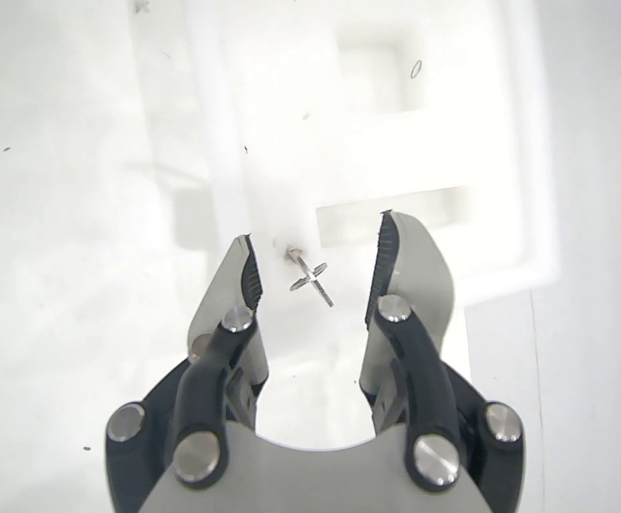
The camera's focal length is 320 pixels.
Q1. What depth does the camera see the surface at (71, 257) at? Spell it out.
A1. nineteen centimetres

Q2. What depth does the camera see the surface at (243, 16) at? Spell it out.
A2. sixteen centimetres

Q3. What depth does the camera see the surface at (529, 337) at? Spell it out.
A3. one hundred two centimetres

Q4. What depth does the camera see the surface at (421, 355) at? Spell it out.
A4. eight centimetres

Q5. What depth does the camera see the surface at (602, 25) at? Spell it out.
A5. ninety-seven centimetres

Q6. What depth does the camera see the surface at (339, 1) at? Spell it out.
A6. seventeen centimetres

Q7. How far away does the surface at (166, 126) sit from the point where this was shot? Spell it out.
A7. nineteen centimetres

